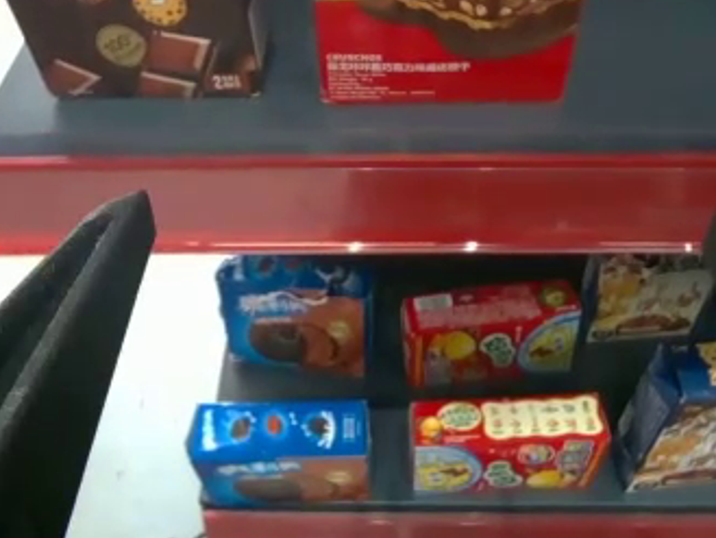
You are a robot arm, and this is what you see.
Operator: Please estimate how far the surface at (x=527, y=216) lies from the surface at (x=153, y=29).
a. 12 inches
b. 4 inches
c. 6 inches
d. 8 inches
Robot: c
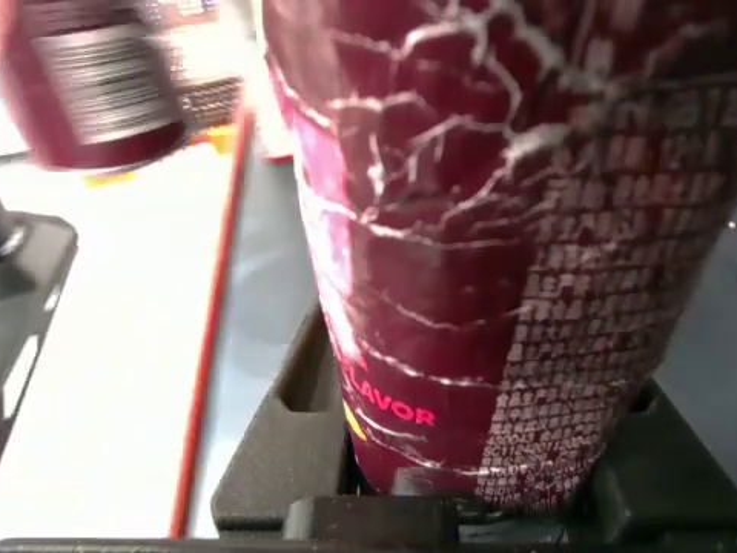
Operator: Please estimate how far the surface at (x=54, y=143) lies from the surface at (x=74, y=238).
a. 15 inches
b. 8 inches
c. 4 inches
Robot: a
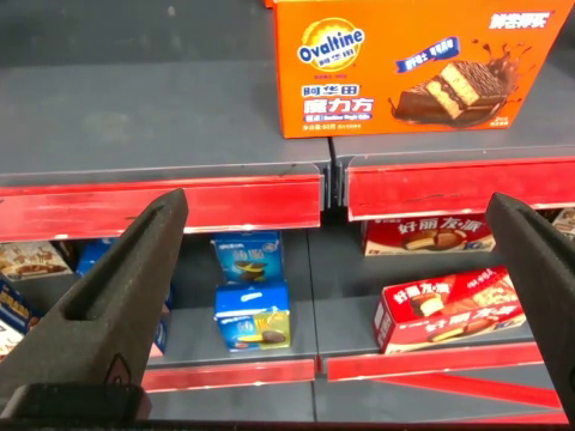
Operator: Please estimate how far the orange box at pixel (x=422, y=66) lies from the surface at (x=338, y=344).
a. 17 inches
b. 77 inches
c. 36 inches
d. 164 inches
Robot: a
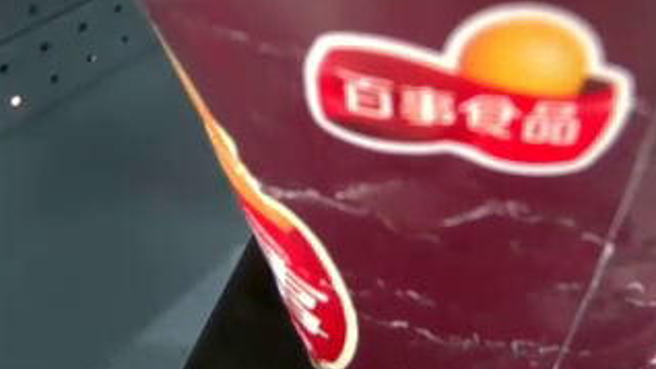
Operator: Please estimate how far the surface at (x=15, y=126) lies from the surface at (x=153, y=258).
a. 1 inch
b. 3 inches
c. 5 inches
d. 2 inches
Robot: c
